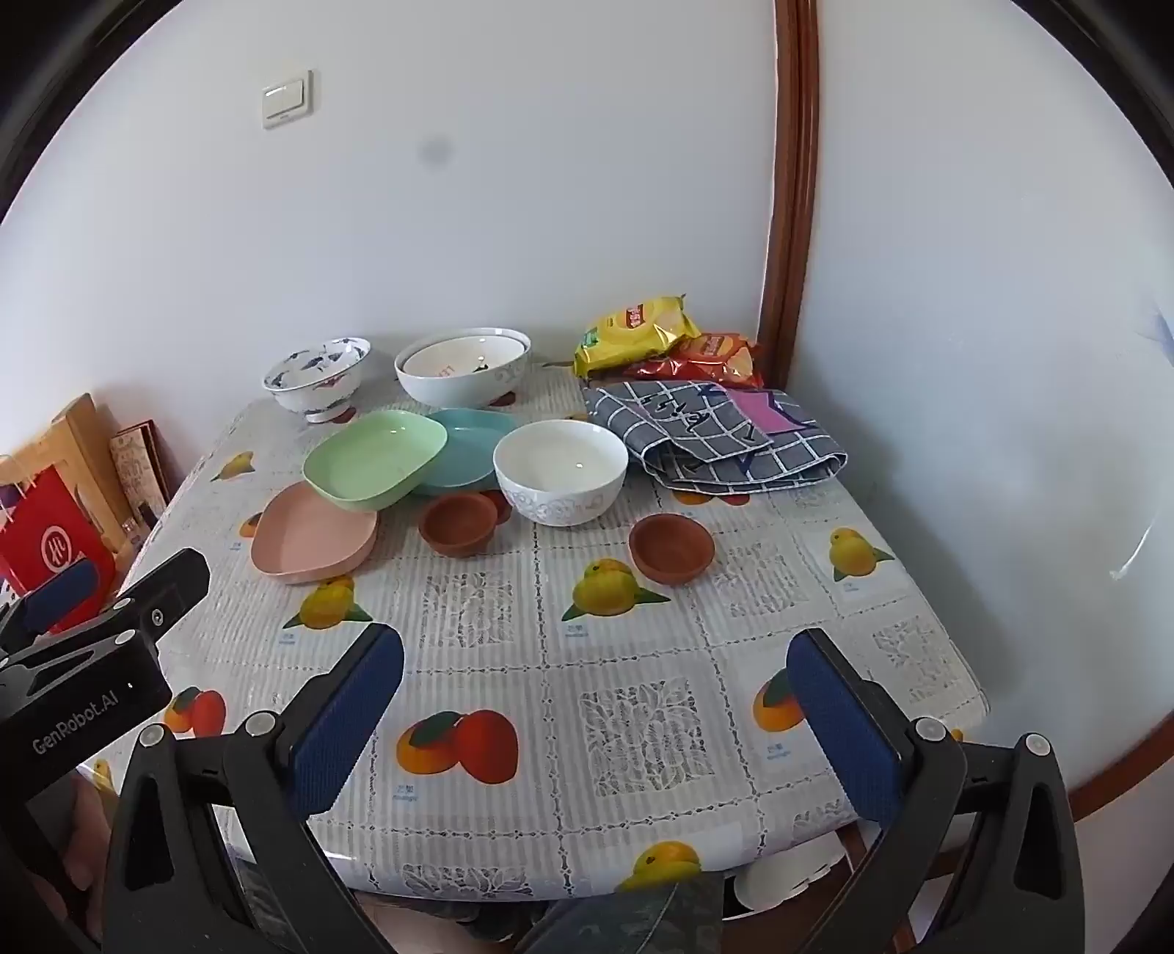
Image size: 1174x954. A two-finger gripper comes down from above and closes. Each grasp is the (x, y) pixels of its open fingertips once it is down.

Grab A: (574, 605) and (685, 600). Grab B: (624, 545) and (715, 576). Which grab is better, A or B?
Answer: B

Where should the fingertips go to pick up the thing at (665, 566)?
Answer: [[618, 550], [719, 569]]

